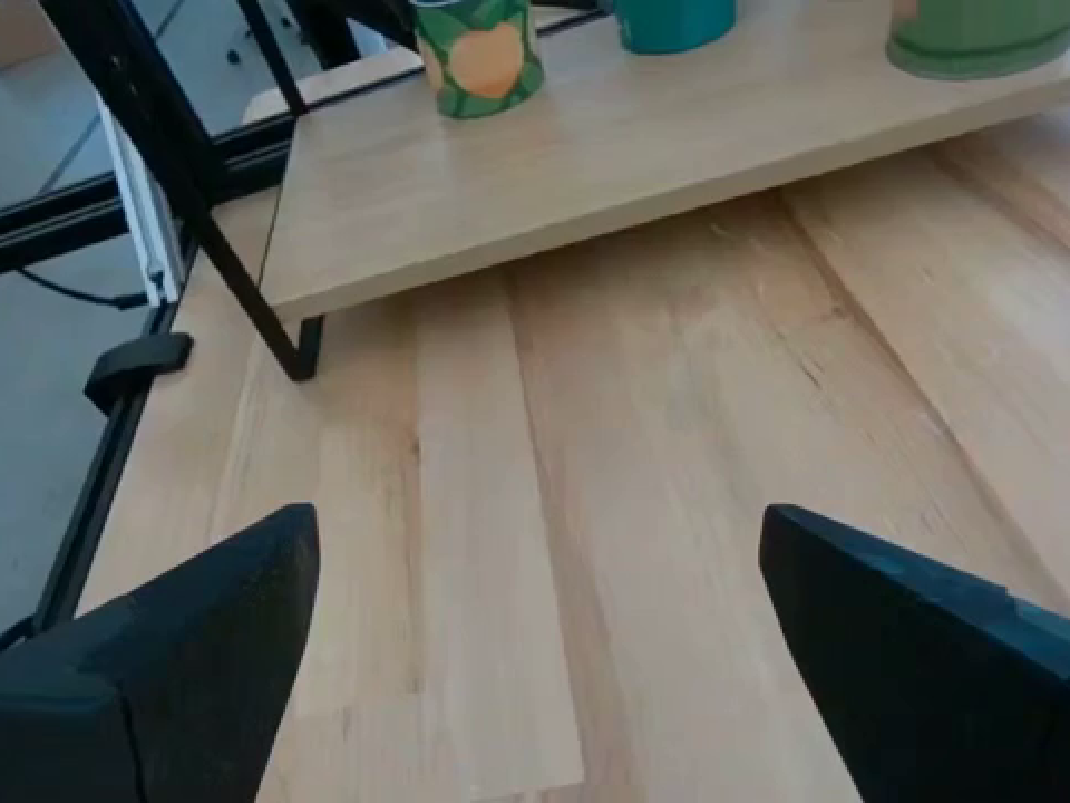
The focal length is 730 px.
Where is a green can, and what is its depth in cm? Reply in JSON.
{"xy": [475, 32], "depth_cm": 36.6}
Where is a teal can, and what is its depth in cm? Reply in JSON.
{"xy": [663, 32], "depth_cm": 37.5}
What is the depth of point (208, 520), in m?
0.30
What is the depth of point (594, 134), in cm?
34.4
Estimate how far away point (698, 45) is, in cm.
37.8
